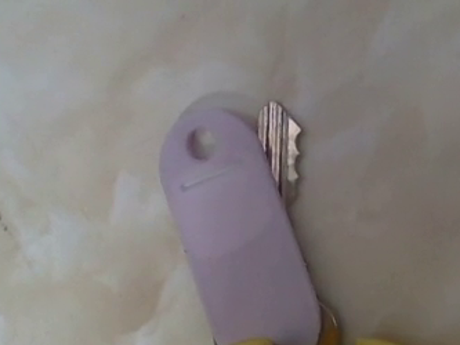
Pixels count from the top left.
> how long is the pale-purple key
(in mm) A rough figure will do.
45 millimetres
